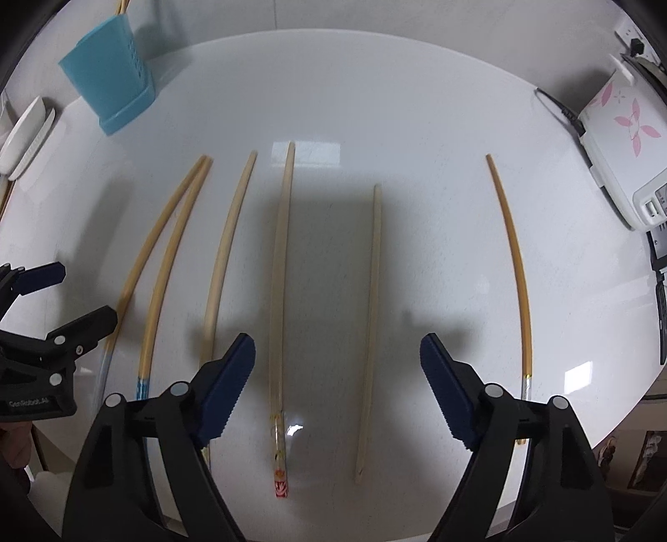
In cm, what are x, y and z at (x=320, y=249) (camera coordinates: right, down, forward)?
(-1.2, -1.3, 15.2)

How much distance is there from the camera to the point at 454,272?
155mm

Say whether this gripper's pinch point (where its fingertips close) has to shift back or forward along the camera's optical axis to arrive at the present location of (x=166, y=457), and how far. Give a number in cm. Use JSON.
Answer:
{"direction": "back", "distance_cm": 9.0}

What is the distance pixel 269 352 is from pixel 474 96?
327 millimetres

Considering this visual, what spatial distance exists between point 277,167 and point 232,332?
0.113 m

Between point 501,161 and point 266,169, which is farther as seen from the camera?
point 501,161

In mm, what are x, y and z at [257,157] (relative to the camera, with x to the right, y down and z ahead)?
(-61, -83, 167)

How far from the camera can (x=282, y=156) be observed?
16.8 cm

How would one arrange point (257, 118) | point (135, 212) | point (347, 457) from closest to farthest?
1. point (347, 457)
2. point (135, 212)
3. point (257, 118)

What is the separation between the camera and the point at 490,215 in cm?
17.0

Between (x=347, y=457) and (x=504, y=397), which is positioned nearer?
(x=504, y=397)

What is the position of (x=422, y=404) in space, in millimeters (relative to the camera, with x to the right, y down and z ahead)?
(49, 79, 132)

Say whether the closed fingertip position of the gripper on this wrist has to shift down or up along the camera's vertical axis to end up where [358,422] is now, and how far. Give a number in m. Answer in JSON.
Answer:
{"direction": "down", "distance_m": 0.049}

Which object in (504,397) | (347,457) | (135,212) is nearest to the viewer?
(504,397)

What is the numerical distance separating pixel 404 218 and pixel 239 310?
118 millimetres

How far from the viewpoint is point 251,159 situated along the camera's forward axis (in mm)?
166

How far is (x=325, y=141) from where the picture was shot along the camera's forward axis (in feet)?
0.572

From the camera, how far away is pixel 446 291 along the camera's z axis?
0.496 feet

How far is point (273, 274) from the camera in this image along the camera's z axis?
0.478 ft

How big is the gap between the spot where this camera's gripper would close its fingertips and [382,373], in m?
0.031

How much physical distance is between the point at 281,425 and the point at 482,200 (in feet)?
0.683

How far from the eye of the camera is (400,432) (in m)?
0.127

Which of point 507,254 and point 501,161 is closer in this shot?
point 507,254

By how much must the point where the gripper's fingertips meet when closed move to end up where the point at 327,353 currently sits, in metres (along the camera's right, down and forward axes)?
(-0.009, 0.009, 0.007)

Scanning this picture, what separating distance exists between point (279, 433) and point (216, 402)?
76 mm

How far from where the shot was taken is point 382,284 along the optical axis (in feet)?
0.490

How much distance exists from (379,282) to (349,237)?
0.106 feet
